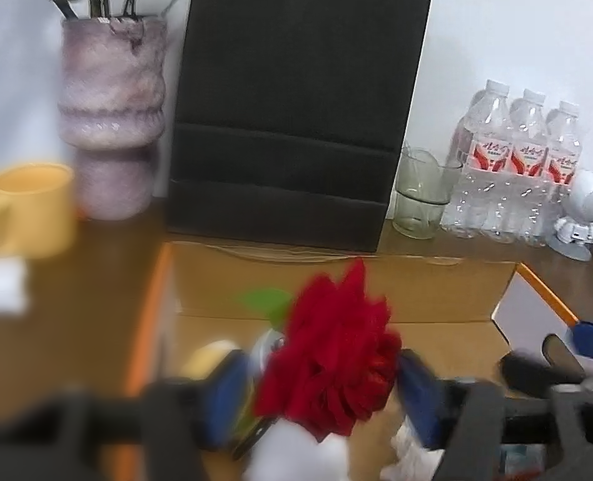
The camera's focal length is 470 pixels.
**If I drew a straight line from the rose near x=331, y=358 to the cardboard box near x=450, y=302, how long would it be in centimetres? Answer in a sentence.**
My estimate is 33.6 cm.

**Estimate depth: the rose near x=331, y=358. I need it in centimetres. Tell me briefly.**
12.6 cm, roughly.

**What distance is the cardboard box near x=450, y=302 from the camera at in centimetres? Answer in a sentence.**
That's 43.1 cm.

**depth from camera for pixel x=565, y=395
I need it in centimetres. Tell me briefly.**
Roughly 8.6 cm from the viewpoint.

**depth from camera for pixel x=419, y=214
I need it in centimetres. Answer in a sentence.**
It's about 61.4 cm away.

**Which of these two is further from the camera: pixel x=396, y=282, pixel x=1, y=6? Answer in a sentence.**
Pixel x=1, y=6, it's more distant.

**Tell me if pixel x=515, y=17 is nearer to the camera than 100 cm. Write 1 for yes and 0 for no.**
1

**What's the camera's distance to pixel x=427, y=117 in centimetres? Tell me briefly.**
Roughly 61.7 cm from the viewpoint.

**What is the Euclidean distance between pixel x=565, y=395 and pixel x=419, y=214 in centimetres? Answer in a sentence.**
That's roughly 54.3 cm.

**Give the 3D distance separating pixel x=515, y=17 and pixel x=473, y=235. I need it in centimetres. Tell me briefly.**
32.8 cm or so.

